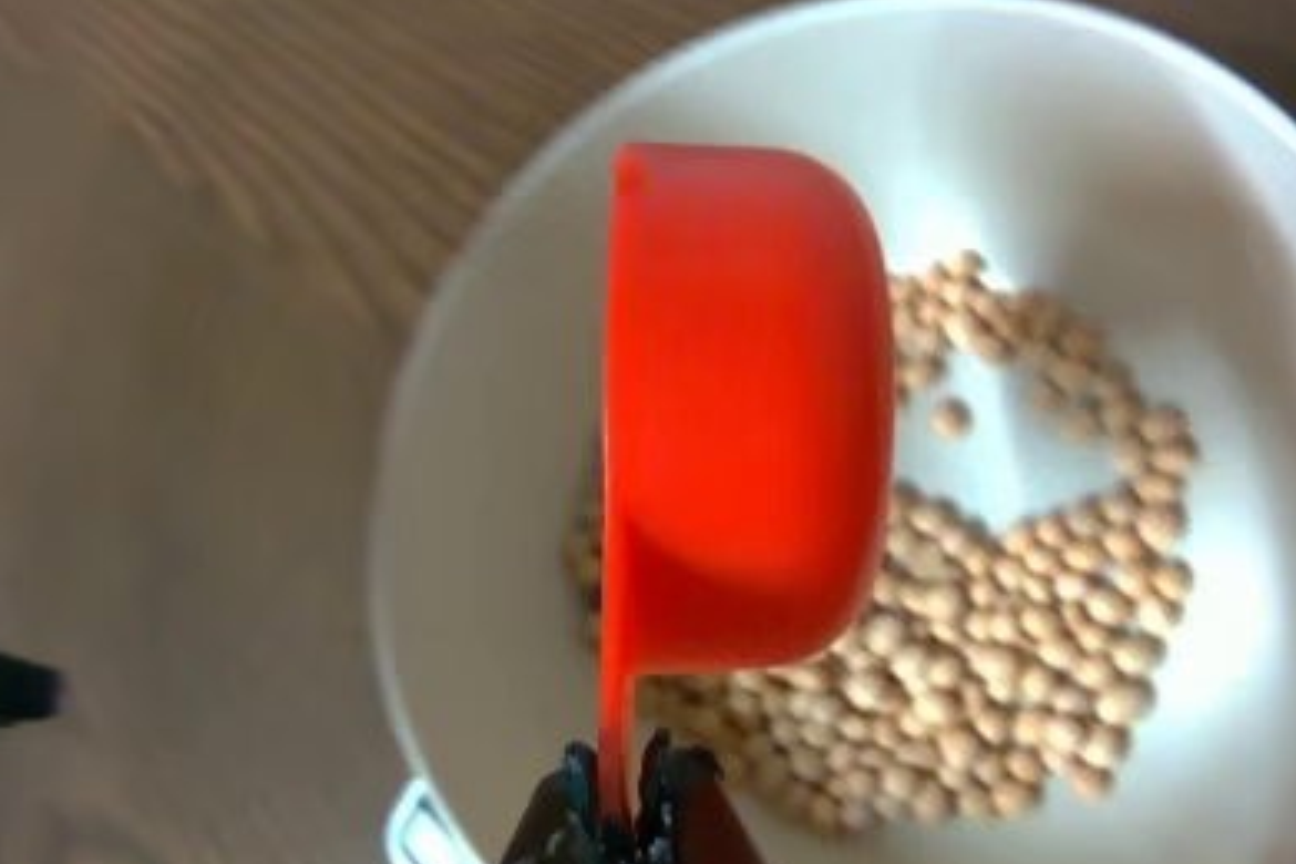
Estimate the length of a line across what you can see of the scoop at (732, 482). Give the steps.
Real size ≈ 2.6 cm
Edges: (605, 481), (884, 484)
Apparent size = √((884 - 605)² + (484 - 481)²) = 279 px
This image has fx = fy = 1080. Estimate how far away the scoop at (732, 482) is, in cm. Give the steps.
Distance = focal length × real size / apparent size = 1080 × 2.6 / 279 = 10.1 cm
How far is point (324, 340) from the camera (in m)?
0.379
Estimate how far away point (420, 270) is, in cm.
36.4
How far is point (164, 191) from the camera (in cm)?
45.0
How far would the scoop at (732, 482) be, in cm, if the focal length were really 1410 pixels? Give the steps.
Distance = focal length × real size / apparent size = 1410 × 2.6 / 279 = 13.1 cm
